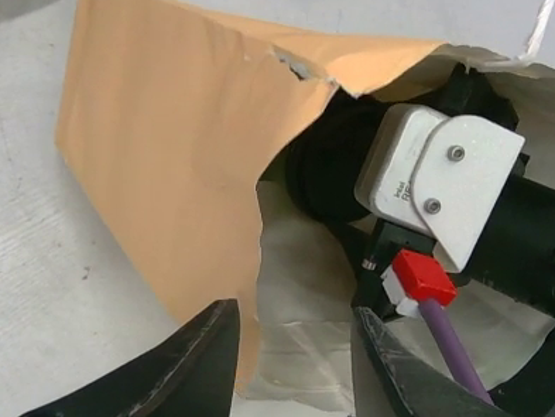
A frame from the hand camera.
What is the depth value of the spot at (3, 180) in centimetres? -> 40.0 centimeters
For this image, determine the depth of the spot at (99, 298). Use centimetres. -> 40.7 centimeters
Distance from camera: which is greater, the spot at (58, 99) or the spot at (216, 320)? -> The spot at (58, 99)
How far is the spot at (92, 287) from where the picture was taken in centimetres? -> 40.6 centimeters
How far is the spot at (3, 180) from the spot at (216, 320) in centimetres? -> 32.9 centimeters
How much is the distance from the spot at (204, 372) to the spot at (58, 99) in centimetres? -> 36.6 centimeters
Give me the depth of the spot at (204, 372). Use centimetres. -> 10.7 centimeters
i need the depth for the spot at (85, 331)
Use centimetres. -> 39.9 centimeters
